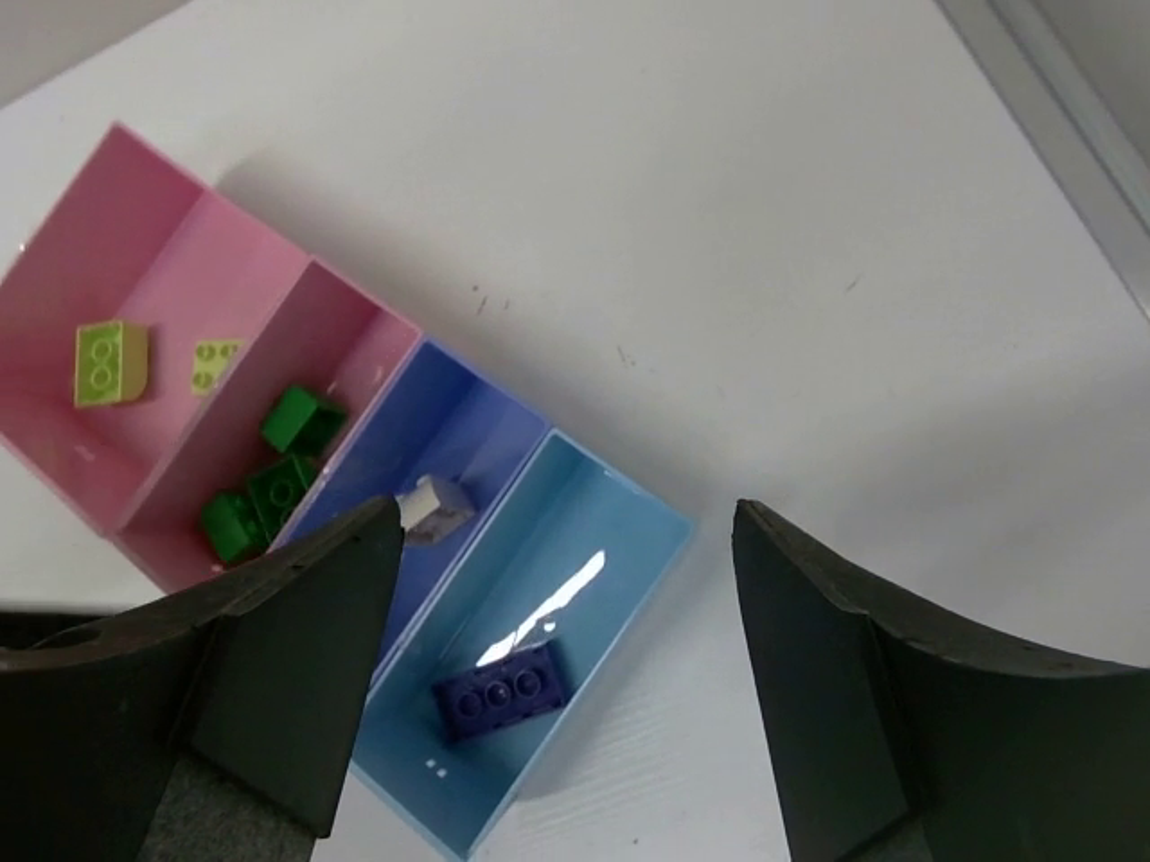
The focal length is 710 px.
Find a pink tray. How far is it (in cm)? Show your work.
Pixel: (141, 246)
Opposite edges: (69, 502), (269, 229)
Size in the image = √((269 − 69)² + (502 − 229)²) = 338 px
Real size ≈ 18.7 cm
Distance = focal length × real size / size in the image = 710 × 18.7 / 338 = 39.3 cm
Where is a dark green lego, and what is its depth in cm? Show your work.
Pixel: (300, 422)
Opposite edges: (275, 406), (329, 442)
Size in the image = √((329 − 275)² + (442 − 406)²) = 65 px
Real size ≈ 3.4 cm
Distance = focal length × real size / size in the image = 710 × 3.4 / 65 = 37.1 cm
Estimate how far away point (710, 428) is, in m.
0.36
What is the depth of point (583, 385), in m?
0.38
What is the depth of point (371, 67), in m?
0.43
